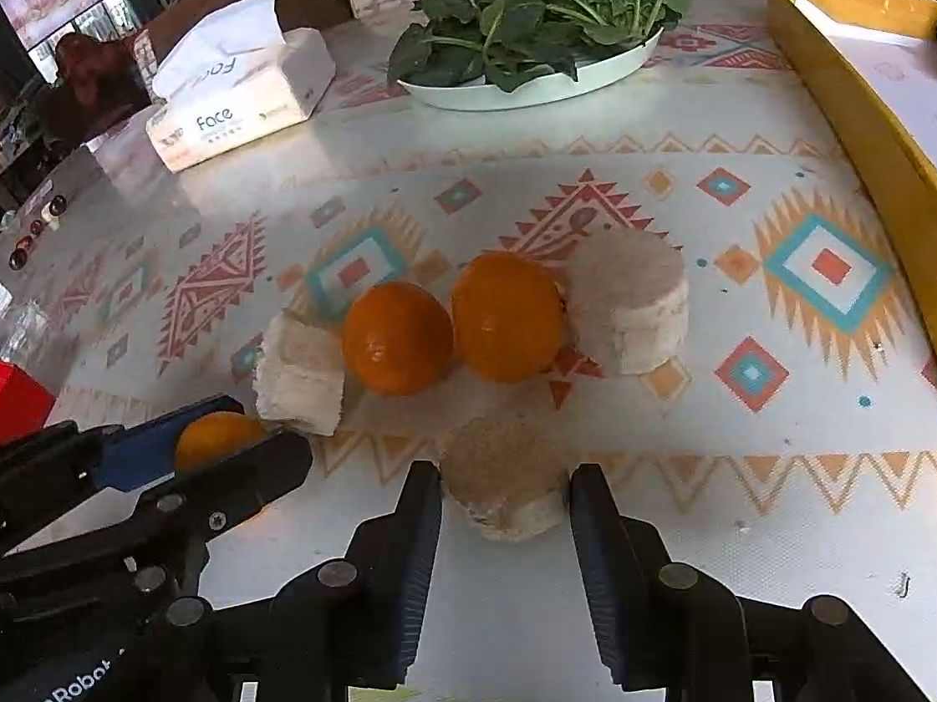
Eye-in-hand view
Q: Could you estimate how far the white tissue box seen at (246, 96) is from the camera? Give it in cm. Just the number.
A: 29.8
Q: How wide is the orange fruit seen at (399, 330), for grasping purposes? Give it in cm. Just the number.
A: 3.3
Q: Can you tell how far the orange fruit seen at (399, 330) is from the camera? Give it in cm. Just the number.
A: 13.9
